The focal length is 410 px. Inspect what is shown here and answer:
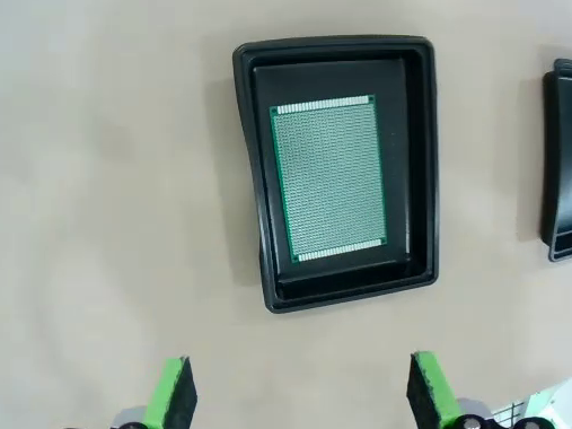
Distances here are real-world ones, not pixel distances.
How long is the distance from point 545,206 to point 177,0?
14.36 inches

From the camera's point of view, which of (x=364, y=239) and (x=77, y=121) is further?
(x=364, y=239)

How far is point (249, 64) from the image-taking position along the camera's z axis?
24.9 cm

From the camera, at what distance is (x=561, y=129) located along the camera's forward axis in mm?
297

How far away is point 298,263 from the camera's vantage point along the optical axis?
0.316 m

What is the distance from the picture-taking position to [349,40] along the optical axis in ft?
0.829

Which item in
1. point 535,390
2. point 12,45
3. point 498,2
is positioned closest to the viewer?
point 12,45

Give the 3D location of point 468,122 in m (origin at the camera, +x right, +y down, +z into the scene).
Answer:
(0.152, -0.079, 0.312)

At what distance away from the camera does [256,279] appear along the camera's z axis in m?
0.314

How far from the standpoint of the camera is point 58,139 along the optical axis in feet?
0.859

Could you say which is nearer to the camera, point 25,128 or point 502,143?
point 25,128

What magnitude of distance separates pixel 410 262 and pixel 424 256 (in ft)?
0.053

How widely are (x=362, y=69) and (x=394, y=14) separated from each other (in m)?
0.054

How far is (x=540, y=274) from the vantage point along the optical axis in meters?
0.368

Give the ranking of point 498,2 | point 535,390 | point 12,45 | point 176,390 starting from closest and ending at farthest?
point 176,390 → point 12,45 → point 498,2 → point 535,390

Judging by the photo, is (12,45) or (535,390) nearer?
(12,45)

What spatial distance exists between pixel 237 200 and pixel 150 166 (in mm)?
68

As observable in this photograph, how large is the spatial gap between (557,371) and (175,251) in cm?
48.7

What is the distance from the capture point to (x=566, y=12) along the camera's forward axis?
0.300 metres

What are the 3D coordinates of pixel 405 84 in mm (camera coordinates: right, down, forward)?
(90, -100, 290)

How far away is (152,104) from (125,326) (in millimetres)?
176

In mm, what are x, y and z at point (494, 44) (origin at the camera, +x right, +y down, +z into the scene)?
(178, -150, 299)

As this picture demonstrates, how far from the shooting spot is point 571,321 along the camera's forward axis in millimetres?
398
